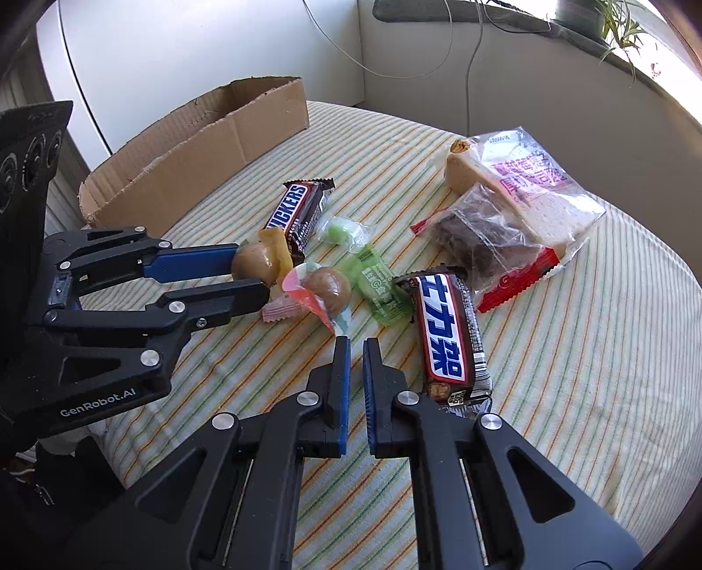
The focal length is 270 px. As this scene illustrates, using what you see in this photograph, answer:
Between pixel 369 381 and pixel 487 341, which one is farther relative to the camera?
pixel 487 341

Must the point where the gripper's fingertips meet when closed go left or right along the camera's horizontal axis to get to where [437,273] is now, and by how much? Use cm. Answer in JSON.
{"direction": "right", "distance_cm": 4.3}

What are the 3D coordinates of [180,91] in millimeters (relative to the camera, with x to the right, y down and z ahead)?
(-272, -294, 286)

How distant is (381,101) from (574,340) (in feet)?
2.36

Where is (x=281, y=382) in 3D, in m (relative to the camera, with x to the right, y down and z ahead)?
(-0.035, 0.053, 0.124)

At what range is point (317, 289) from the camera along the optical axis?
0.13 metres

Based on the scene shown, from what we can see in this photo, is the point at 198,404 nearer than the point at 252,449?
No

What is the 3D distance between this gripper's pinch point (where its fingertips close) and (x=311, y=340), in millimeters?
24

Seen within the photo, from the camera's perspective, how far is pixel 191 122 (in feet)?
0.94

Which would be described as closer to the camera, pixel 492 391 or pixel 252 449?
pixel 252 449

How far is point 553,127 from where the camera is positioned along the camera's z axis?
1.238 ft

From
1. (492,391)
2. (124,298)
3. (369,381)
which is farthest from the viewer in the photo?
(124,298)

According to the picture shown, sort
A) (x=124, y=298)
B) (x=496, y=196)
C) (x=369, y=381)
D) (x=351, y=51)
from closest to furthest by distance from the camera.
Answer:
(x=369, y=381), (x=496, y=196), (x=124, y=298), (x=351, y=51)

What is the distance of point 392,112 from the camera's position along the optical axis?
0.62 meters

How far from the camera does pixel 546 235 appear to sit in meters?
0.12

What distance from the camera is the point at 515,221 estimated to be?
13.1cm

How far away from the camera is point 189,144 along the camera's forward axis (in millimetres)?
171

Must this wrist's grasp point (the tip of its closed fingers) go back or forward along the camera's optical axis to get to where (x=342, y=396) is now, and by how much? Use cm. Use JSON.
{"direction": "back", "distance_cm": 4.7}

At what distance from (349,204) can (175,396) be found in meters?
0.17

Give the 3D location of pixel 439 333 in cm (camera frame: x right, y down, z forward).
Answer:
(3.9, 2.5, 11.6)

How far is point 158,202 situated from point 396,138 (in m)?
0.23

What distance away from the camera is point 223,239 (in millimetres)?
185

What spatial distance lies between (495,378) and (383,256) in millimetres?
97

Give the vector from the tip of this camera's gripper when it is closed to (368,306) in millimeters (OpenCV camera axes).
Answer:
(8, -20, 18)

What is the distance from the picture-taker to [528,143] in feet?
0.54

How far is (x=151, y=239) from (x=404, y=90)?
26.11 inches
